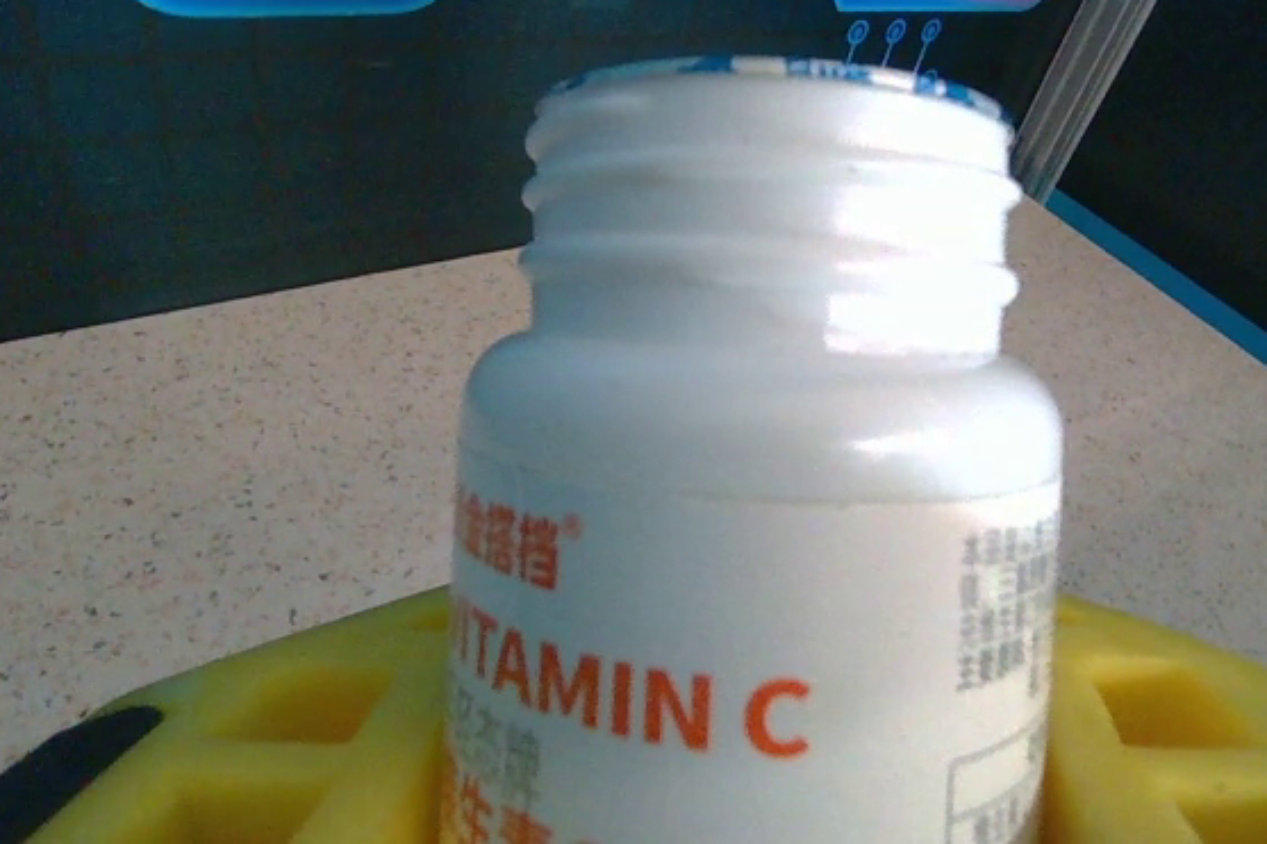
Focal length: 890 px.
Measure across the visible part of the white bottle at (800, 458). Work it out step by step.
Real span: about 4.2 cm
Edges: (461, 444), (1059, 469)
Span in the image = sqrt((1059 - 461)^2 + (469 - 444)^2) = 599 px
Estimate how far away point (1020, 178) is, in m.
0.79
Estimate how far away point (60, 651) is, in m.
0.28
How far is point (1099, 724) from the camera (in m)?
0.06
